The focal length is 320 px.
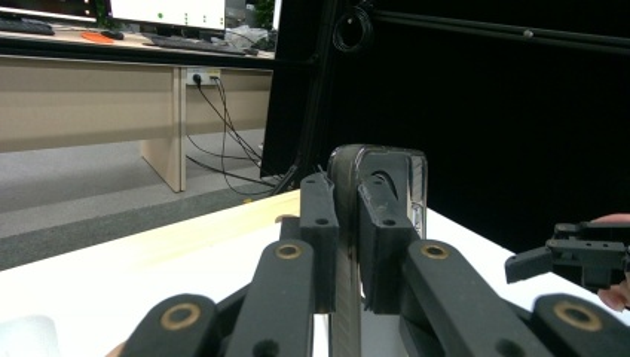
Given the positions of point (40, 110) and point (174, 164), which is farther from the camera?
point (174, 164)

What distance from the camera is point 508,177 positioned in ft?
3.423

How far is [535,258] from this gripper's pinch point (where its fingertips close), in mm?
244

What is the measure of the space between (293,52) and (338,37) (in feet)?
0.663

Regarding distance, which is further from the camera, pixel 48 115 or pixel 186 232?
pixel 48 115

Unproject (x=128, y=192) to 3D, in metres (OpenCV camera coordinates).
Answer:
(-0.996, 0.072, 1.718)

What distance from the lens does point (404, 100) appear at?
1251 millimetres

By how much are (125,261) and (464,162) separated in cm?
107.0

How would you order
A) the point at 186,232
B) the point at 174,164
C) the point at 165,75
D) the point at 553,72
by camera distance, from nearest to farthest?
the point at 186,232, the point at 553,72, the point at 165,75, the point at 174,164

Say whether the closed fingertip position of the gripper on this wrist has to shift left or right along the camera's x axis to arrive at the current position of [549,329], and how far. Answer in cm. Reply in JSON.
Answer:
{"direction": "right", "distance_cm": 2.9}

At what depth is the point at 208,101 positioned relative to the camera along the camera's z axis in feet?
5.362

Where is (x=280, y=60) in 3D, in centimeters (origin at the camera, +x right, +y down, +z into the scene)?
(-14.3, -49.3, 133.7)

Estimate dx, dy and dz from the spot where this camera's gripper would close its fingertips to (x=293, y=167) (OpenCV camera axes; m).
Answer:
(-0.117, -0.067, 1.527)

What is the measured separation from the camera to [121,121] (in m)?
1.462

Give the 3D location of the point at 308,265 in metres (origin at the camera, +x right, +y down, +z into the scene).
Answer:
(-0.001, 0.018, 0.067)

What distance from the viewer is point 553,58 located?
3.004ft

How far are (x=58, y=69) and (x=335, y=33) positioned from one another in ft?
3.577

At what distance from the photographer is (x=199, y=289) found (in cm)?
35.9

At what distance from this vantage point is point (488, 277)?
459mm

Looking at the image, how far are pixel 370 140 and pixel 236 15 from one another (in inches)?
154.38

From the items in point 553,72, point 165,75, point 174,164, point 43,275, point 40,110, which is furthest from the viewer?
point 174,164

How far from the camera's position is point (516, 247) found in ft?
3.493

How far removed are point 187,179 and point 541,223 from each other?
1751 mm

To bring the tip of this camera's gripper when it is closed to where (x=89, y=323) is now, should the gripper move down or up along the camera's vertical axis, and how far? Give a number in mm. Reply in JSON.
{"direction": "down", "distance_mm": 128}

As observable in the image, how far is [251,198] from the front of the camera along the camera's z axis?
1863 mm

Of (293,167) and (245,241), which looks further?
(293,167)

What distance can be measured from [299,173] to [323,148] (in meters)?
0.179
